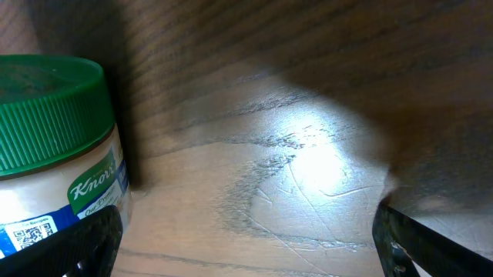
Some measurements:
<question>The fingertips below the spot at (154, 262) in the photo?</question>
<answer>No.</answer>
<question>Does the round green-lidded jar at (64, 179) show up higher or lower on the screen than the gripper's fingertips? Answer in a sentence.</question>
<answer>The round green-lidded jar at (64, 179) is higher in the shot.</answer>
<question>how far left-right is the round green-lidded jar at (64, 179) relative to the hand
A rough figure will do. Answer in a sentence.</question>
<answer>The lateral move that lines the hand up with the round green-lidded jar at (64, 179) is 6 cm left.</answer>
